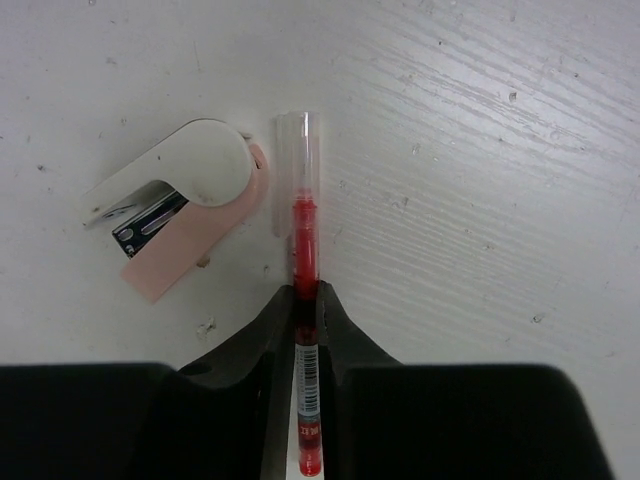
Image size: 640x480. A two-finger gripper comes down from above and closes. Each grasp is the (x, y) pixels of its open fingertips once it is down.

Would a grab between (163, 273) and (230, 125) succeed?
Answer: No

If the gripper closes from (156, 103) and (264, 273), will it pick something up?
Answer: Yes

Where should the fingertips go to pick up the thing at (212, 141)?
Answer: [[146, 130], [242, 271]]

